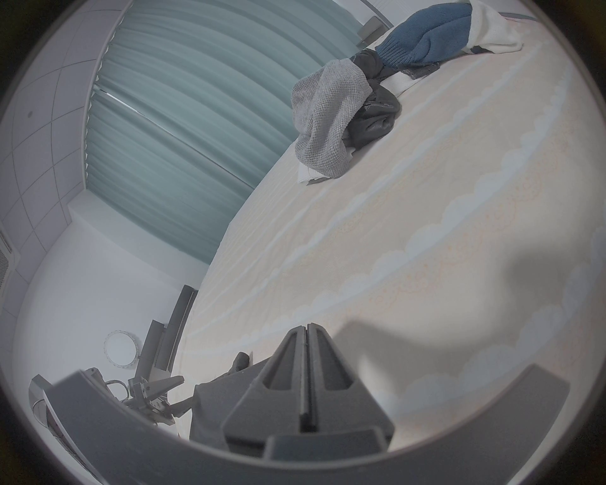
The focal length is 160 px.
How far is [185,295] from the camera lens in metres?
1.959

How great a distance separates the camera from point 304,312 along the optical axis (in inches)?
5.40

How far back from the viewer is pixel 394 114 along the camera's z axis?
16.9 centimetres

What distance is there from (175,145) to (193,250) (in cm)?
151.4

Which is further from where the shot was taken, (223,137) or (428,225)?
(223,137)

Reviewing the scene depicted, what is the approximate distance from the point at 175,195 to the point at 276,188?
1718 mm

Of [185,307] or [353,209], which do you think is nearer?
[353,209]

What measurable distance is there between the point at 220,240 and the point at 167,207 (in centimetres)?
80.7

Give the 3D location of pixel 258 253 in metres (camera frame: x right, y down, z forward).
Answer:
(-0.090, 0.020, 0.323)

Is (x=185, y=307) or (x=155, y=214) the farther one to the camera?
(x=185, y=307)

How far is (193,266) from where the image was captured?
87.21 inches

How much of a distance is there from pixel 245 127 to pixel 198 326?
4.613 ft

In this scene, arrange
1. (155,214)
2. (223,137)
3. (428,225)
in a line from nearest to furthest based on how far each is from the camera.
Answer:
(428,225) → (223,137) → (155,214)

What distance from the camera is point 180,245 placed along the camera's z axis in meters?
2.079

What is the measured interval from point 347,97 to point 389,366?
10.32 inches

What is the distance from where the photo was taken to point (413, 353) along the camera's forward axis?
6.2 cm

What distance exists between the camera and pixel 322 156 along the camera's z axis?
190mm

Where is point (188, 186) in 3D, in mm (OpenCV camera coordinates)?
(-1215, -595, 1466)

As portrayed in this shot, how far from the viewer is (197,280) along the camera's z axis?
7.085ft

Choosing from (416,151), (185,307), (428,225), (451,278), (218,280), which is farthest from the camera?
(185,307)

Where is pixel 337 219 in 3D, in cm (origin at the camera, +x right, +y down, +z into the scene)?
(3.6, -2.4, 16.8)

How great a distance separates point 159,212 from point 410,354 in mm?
2513

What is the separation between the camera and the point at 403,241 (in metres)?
0.098
